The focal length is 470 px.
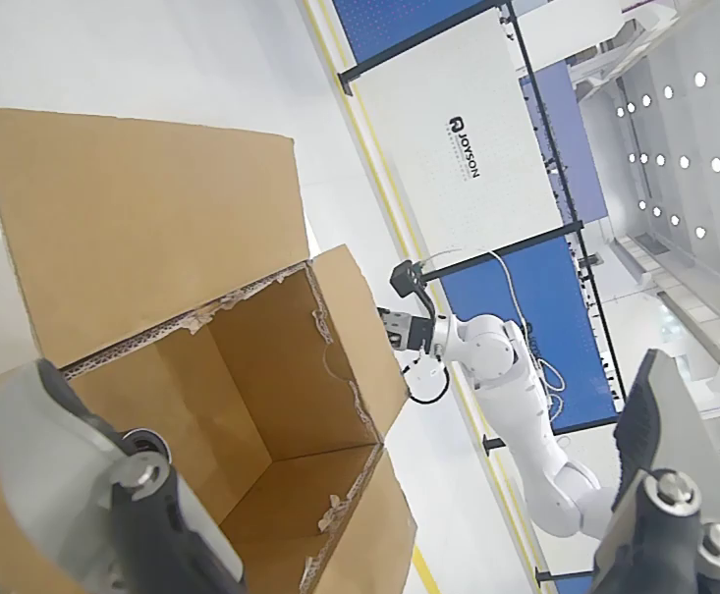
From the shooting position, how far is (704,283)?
22.164 ft

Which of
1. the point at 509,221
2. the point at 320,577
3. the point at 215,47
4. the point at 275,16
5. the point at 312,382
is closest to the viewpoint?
the point at 320,577

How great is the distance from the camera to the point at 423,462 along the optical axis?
8.452 ft

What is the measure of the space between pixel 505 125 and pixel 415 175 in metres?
0.639

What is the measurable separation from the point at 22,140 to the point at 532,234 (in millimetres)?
2973

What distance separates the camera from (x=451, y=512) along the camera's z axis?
2655mm

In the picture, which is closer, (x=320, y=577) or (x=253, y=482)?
(x=320, y=577)

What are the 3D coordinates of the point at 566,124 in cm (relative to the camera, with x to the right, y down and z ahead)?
(248.7, -210.4, 558.8)

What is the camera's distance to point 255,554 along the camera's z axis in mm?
415

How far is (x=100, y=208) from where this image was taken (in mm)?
261

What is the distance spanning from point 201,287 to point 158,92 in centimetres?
151.3

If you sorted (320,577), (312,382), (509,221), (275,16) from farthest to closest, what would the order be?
1. (509,221)
2. (275,16)
3. (312,382)
4. (320,577)

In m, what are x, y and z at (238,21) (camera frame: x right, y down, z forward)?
(-0.529, -1.205, 2.199)

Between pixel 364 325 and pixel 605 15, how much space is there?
6.199 meters

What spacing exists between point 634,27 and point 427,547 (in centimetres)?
705.0

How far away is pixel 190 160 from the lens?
32.5 centimetres

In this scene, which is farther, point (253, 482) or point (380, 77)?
point (380, 77)

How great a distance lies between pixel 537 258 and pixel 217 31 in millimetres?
2098

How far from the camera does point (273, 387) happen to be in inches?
21.57

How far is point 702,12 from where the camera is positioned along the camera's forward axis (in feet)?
18.827

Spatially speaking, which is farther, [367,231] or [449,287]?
[449,287]

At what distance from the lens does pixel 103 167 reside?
26.3cm

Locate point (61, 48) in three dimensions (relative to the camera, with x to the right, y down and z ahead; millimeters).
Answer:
(-765, -637, 1308)
